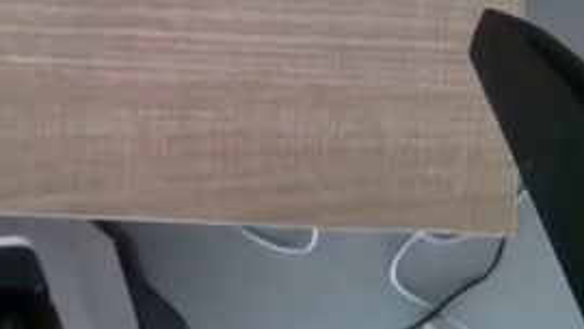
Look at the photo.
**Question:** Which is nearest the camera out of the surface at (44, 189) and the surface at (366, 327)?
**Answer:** The surface at (44, 189) sits closer.

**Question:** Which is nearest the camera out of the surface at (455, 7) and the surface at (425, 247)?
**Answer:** The surface at (455, 7) sits closer.

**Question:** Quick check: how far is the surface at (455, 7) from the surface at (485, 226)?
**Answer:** Estimated: 8.9 centimeters.

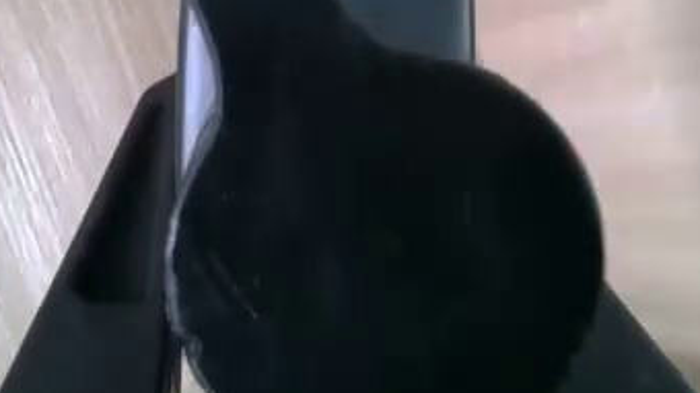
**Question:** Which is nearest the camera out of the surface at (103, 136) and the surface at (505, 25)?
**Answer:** The surface at (103, 136) sits closer.

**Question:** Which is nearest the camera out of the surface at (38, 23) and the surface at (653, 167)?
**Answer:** The surface at (38, 23) sits closer.

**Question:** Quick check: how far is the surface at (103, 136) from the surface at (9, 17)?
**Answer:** Estimated: 7.1 centimeters.

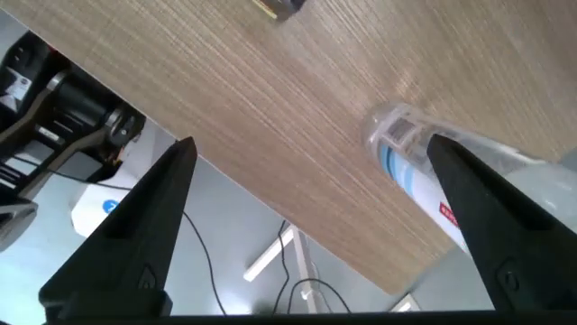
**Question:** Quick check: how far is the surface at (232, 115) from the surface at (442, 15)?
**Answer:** Estimated: 19.3 centimeters.

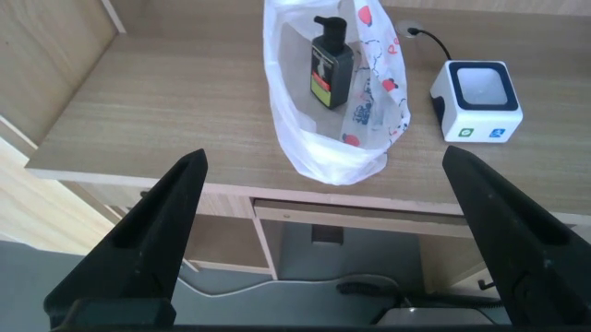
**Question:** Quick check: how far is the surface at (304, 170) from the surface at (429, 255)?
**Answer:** Estimated: 79.4 centimeters.

